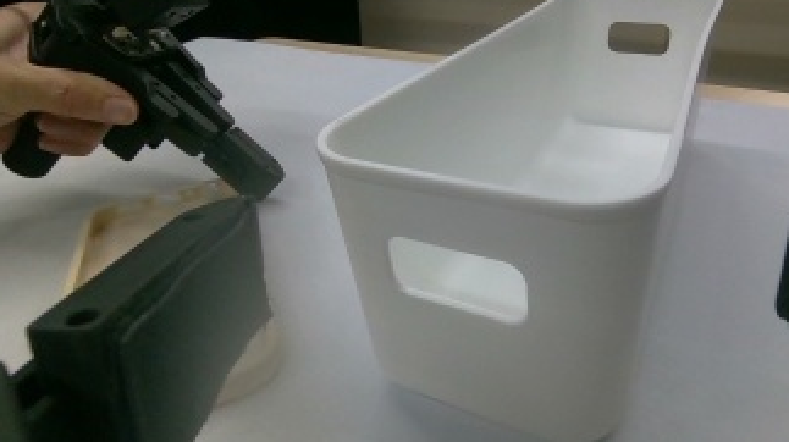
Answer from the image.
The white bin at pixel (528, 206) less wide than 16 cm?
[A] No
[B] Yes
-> B
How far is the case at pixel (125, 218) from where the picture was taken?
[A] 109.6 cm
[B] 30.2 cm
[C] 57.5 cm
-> B
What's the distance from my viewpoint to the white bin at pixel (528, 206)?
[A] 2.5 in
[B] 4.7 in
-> B
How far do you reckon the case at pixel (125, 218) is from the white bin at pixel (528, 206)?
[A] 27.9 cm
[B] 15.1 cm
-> A
